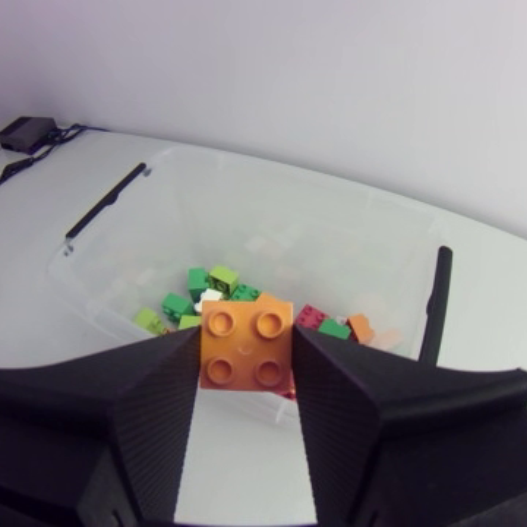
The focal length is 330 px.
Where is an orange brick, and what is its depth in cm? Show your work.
Position in the image: (245, 340)
Endpoints: (244, 390), (247, 302)
Size in the image = √((247 − 244)² + (390 − 302)²) = 88 px
Actual size ≈ 2.9 cm
Distance = focal length × actual size ÷ size in the image = 330 × 2.9 ÷ 88 = 10.9 cm
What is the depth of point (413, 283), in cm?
25.0
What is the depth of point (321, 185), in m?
0.272
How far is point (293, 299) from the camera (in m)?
0.380
